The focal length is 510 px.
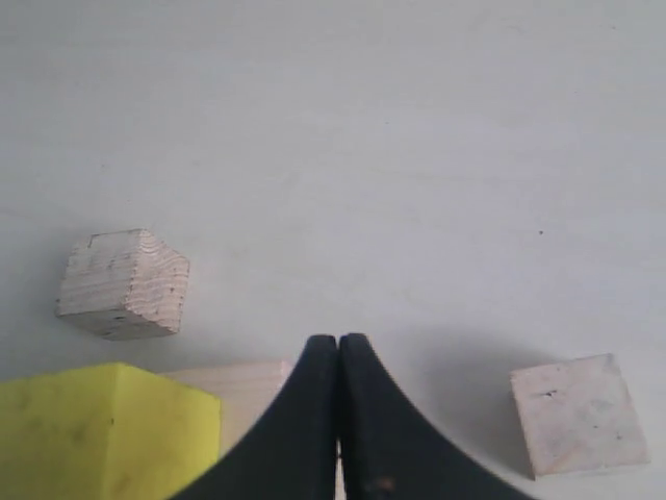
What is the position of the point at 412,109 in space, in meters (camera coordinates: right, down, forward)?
(0.053, -0.078, 0.336)

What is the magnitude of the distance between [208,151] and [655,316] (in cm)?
29.8

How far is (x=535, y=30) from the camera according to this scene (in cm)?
33.3

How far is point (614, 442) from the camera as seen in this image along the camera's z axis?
18.5 cm

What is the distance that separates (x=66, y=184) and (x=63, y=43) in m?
0.202

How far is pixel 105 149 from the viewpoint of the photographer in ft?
1.406

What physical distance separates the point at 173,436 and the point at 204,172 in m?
0.236

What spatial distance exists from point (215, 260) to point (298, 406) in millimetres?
260

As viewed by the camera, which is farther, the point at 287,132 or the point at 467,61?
the point at 287,132

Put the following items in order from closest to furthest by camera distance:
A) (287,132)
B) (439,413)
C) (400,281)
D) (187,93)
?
(439,413)
(400,281)
(287,132)
(187,93)

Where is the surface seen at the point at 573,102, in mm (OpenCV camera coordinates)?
(140, -73, 299)

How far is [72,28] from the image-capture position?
546mm

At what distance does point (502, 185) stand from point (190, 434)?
205mm

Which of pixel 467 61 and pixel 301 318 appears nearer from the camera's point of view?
pixel 301 318

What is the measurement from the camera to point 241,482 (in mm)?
64

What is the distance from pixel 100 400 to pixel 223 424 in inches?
2.33

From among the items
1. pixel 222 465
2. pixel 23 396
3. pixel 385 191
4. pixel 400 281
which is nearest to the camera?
pixel 222 465

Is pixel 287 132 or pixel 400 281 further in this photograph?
pixel 287 132

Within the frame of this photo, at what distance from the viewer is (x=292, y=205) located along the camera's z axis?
13.13 inches

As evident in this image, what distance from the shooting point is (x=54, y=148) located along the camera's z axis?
0.455 metres

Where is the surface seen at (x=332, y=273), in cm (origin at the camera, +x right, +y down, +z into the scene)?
(0.1, 2.6, 30.0)

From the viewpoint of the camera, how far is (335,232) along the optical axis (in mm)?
313

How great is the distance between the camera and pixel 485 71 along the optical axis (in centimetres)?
33.1
